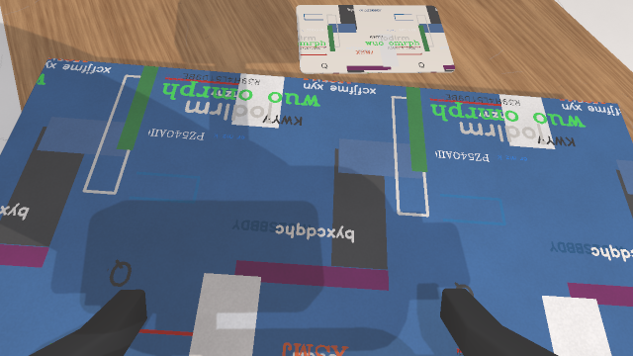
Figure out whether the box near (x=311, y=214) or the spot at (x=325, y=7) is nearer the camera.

box near (x=311, y=214)

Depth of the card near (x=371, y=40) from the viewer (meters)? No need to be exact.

0.24

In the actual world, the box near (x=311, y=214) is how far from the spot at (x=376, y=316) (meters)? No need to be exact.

0.04

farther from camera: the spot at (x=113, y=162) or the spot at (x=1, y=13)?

spot at (x=1, y=13)

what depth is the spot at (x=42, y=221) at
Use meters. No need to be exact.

0.15

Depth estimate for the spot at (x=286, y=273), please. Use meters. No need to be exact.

0.14

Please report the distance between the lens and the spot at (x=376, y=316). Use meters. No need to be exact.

0.14

